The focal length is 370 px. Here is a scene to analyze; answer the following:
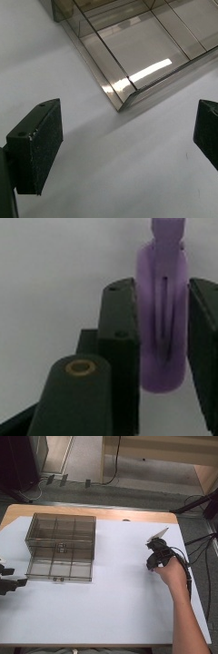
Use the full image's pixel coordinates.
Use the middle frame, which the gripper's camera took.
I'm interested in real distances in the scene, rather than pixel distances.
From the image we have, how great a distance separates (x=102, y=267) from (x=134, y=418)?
59 millimetres

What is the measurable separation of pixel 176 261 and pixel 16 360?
7.1 centimetres

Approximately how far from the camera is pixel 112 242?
120 mm

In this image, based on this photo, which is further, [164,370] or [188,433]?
[188,433]

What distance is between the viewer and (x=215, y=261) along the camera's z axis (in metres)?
0.118

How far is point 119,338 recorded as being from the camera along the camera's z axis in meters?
0.076

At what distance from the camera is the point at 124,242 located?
12.0 cm

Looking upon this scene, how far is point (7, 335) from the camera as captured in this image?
5.17 inches

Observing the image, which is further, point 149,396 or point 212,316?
point 149,396

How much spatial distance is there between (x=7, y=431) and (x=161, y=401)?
0.074 metres

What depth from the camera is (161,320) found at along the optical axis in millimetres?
96

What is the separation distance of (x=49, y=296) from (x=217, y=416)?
0.071m

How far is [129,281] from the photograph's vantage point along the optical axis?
0.322 ft

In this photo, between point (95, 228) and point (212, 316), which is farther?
point (95, 228)

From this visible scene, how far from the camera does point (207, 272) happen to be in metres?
0.120

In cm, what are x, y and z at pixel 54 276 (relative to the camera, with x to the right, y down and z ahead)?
(-1.8, -1.7, 12.5)

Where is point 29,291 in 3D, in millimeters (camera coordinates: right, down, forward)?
(-27, -12, 127)
